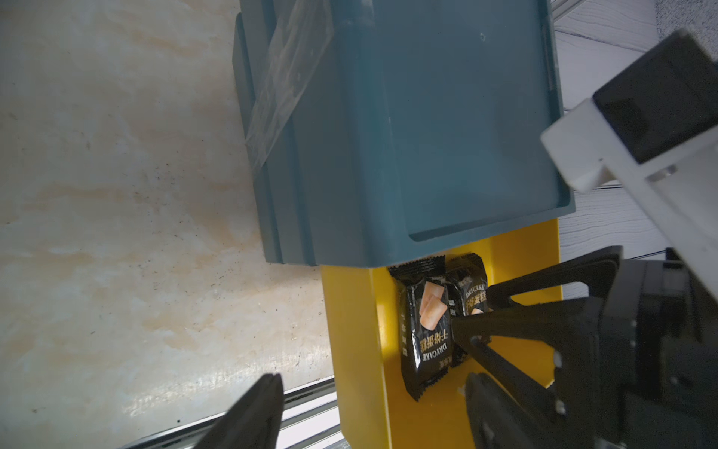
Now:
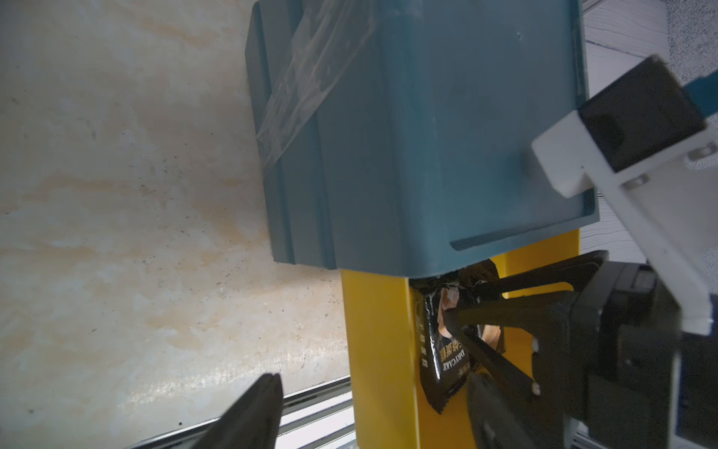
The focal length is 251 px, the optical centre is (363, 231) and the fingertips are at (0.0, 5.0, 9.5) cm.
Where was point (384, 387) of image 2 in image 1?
[362, 376]
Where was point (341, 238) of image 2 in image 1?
[318, 235]
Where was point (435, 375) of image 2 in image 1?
[414, 364]
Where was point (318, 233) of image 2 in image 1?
[298, 231]
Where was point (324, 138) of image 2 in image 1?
[298, 141]
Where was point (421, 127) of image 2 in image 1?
[377, 127]
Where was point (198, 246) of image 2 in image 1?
[191, 250]
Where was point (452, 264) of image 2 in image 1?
[412, 254]
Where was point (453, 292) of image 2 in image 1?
[439, 286]
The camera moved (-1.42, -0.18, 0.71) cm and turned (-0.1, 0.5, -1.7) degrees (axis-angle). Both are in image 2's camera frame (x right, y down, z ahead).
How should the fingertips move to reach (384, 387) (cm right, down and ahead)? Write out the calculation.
In image 1: (362, 376)
Lens distortion: small
Corrected for the turn = (362, 376) rotated by (0.1, -0.5, 1.7) degrees = (356, 375)
Shift in x = 356 - 384 = -28 px
Pixels from centre = 356 - 363 = -7 px
Depth = (focal length * move right - pixels from centre * move ahead) / shift = (251 * (-1.42) - (-7) * 0.71) / (-28) = (-356.42 - (-4.97)) / (-28) = -351.45 / (-28) = 12.6 cm
Right of the camera ~ 1.0 cm
Down from the camera ~ 7.3 cm
Offset = (right, down, depth) - fingertips = (1.0, 7.3, 12.6) - (0.0, 5.0, 9.5) = (1.0, 2.3, 3.1) cm
If I closed now, would that point be between the fingertips? no
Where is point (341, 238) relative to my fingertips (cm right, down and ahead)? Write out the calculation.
In image 1: (318, 235)
Lens distortion: small
Corrected for the turn = (318, 235) rotated by (0.1, -0.5, 1.7) degrees = (316, 233)
Shift in x = 316 - 341 = -25 px
Pixels from centre = 316 - 363 = -47 px
Depth = (focal length * move right - pixels from centre * move ahead) / shift = (251 * (-1.42) - (-47) * 0.71) / (-25) = (-356.42 - (-33.37)) / (-25) = -323.05 / (-25) = 12.9 cm
Right of the camera = (x - centre x) * depth / focal length = (341 - 363) * 12.9 / 251 = -1.1 cm
Down from the camera = (y - centre y) * depth / focal length = (238 - 231) * 12.9 / 251 = 0.4 cm
Offset = (right, down, depth) - fingertips = (-1.1, 0.4, 12.9) - (0.0, 5.0, 9.5) = (-1.1, -4.6, 3.4) cm
If I closed now, would that point be between the fingertips? no
